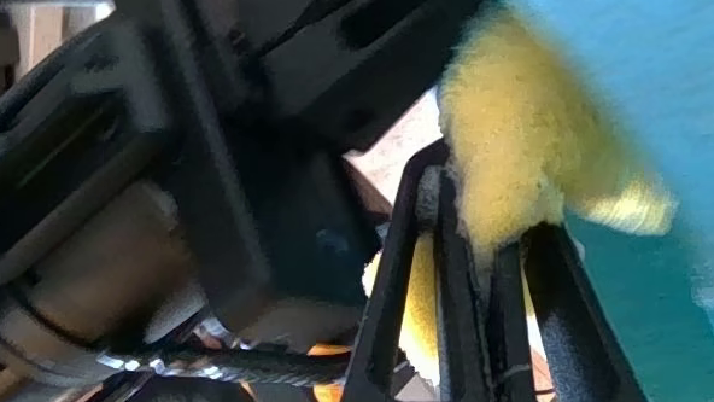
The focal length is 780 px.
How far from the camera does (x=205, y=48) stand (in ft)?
0.545

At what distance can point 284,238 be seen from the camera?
5.97 inches

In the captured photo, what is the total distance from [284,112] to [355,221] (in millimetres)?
30

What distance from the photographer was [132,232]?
0.563 feet

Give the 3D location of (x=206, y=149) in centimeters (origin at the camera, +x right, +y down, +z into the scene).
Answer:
(-2.9, -1.0, 15.3)

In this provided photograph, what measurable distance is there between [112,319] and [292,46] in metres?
0.078

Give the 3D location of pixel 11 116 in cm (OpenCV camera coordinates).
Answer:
(-7.6, -1.9, 17.4)

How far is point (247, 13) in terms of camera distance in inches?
6.82

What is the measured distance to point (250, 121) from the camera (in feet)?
0.539

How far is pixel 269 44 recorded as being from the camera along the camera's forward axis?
0.551 ft

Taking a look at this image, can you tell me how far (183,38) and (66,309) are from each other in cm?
6.9

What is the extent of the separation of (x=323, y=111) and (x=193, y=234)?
0.037 metres

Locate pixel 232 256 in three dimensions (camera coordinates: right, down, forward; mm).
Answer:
(-23, 10, 145)

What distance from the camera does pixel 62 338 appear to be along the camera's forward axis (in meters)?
0.185

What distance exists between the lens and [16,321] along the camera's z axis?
182 millimetres

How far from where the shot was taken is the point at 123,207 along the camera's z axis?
169mm

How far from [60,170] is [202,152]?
0.034m

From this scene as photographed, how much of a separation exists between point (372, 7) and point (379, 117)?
0.080 feet
